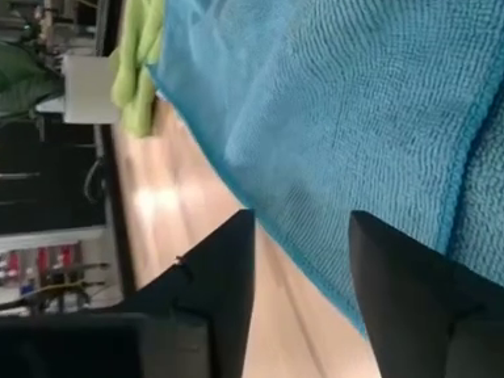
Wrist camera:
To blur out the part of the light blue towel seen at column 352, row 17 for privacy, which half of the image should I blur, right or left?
Right
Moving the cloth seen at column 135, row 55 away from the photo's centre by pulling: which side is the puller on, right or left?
Left
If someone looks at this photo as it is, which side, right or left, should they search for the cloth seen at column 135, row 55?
Left
